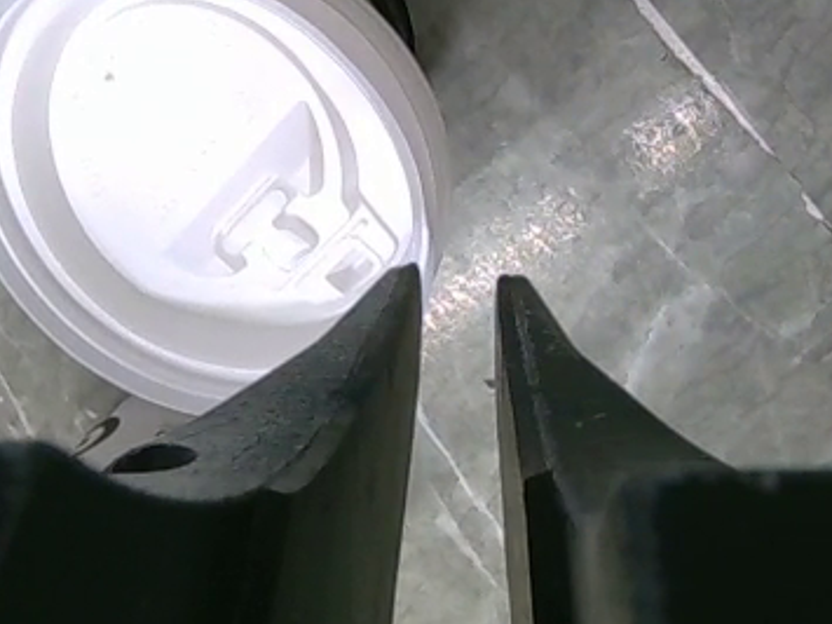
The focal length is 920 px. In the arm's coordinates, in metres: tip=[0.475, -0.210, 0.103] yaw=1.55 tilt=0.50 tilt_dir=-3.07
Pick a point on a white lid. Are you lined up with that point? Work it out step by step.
White lid: at (198, 139)
Where the gripper would land: (491, 123)
Gap right in the image: about -0.048 m
Gap up in the image: about 0.018 m
Image right, in the arm's axes = (cos(yaw), sin(yaw)) = (cos(1.55), sin(1.55)) = (0.021, 1.000)
Image up, in the arm's axes = (-sin(yaw), cos(yaw)) = (-1.000, 0.021)
Move = gap right * image right + gap up * image up = -0.048 * (0.021, 1.000) + 0.018 * (-1.000, 0.021) = (-0.019, -0.048) m
Goal = tip + move = (0.475, -0.210) + (-0.019, -0.048) = (0.456, -0.258) m
Distance to move = sqrt((-0.019)^2 + (-0.048)^2) = 0.052 m
Lined up (within 0.02 m)? 0.052 >= 0.02, so no
